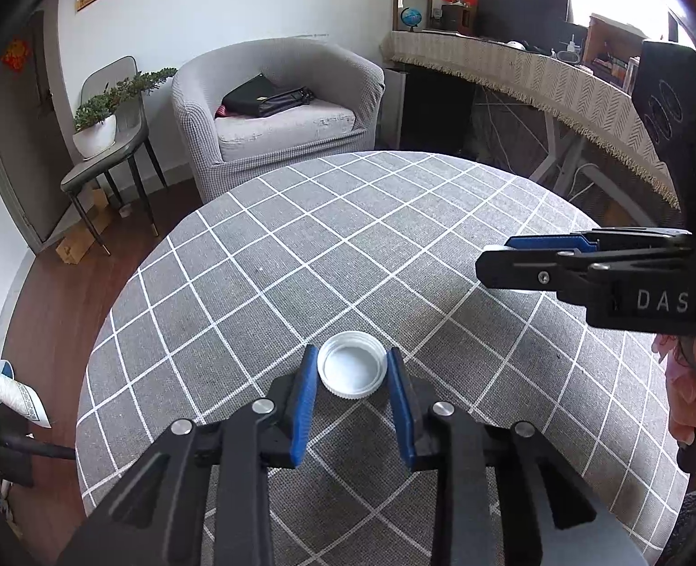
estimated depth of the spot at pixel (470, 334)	13.7 cm
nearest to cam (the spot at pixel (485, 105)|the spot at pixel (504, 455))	The spot at pixel (504, 455)
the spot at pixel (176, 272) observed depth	16.3 cm
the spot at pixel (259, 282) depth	15.9 cm
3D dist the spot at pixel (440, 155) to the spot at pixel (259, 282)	23.7 cm
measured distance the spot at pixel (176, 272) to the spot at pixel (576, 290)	21.7 cm
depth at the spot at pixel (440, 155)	27.3 cm
